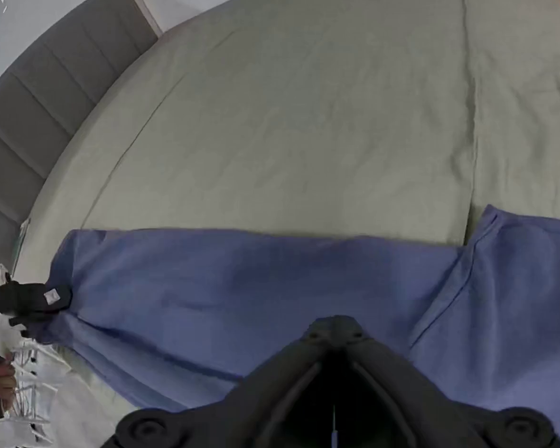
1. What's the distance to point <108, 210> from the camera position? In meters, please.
0.34 m.
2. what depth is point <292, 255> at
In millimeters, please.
195 mm.
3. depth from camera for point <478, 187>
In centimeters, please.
16 cm.
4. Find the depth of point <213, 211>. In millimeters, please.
251 mm.
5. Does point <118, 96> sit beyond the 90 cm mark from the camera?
Nope.
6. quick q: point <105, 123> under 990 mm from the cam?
Yep.
